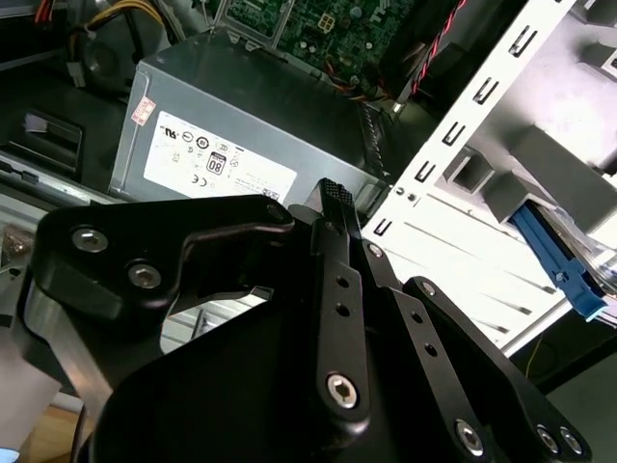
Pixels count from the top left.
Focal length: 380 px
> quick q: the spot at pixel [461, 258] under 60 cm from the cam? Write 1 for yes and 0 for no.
1
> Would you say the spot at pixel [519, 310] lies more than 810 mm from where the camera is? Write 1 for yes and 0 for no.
0
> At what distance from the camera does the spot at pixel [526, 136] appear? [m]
0.340
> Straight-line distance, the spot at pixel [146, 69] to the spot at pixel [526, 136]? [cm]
31.8
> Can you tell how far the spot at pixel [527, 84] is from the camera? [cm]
32.0
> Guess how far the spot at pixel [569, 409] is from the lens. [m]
1.715
